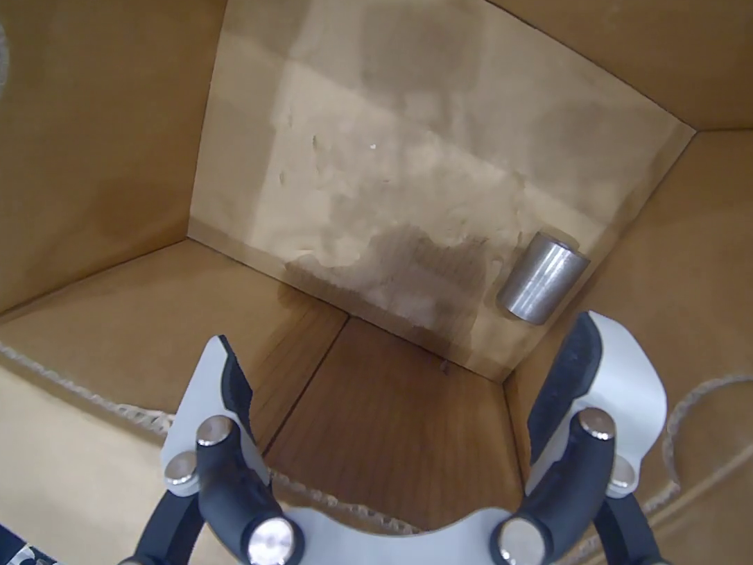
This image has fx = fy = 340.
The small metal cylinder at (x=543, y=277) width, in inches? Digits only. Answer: 1.6
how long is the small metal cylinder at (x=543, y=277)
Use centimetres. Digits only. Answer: 6.3
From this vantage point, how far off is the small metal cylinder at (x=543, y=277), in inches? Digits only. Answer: 8.8
